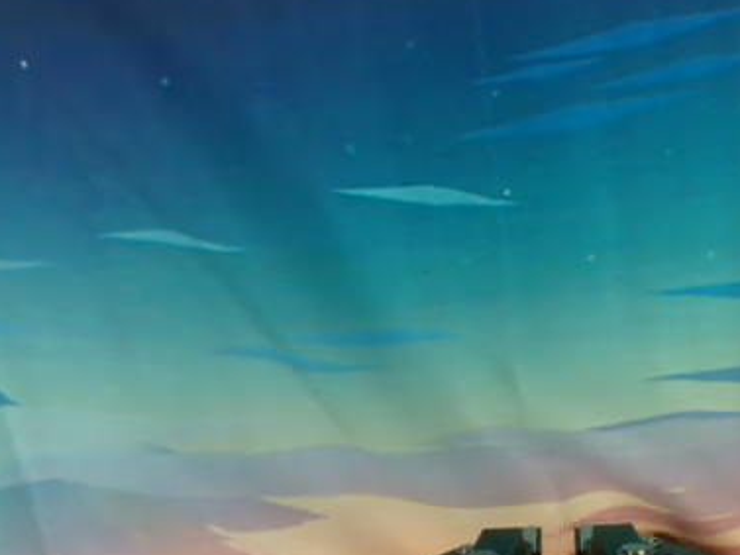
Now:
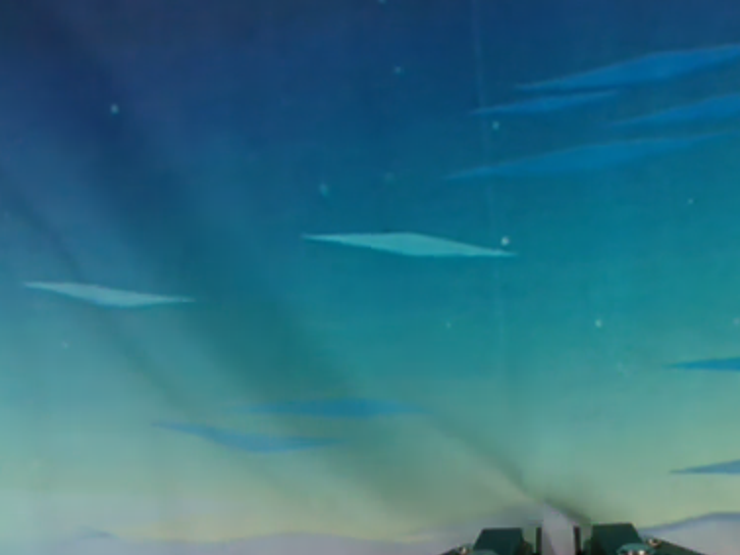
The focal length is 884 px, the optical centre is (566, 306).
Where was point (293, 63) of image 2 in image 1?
[321, 42]
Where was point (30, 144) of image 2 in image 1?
[103, 118]
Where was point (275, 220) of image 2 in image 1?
[312, 178]
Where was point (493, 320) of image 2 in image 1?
[500, 259]
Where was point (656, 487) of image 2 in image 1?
[643, 397]
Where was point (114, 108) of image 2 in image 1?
[172, 86]
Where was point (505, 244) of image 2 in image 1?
[507, 194]
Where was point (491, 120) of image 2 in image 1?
[493, 86]
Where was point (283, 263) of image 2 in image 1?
[321, 215]
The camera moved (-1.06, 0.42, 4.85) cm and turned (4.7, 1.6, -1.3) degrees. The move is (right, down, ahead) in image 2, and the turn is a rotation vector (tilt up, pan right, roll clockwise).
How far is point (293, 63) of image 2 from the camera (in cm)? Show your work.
In image 1: (321, 42)
Lens distortion: small
With the camera's turn undone = (321, 42) rotated by (-4.7, -1.6, 1.3) degrees = (305, 112)
Parallax in y = 112 - 63 = 49 px
Pixels from centre = 112 - 306 = -194 px
Depth = (focal length * move down - pixels from centre * move ahead) / parallax = (884 * 0.42 - (-194) * 4.85) / 49 = (371.28 - (-940.9)) / 49 = 1312.18 / 49 = 26.8 cm
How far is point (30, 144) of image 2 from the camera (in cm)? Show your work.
In image 1: (103, 118)
Lens distortion: small
With the camera's turn undone = (103, 118) rotated by (-4.7, -1.6, 1.3) degrees = (82, 180)
Parallax in x = 82 - 30 = 52 px
Pixels from centre = 82 - 566 = -484 px
Depth = (focal length * move right - pixels from centre * move ahead) / parallax = (884 * (-1.06) - (-484) * 4.85) / 52 = (-937.04 - (-2347.4)) / 52 = 1410.36 / 52 = 27.1 cm
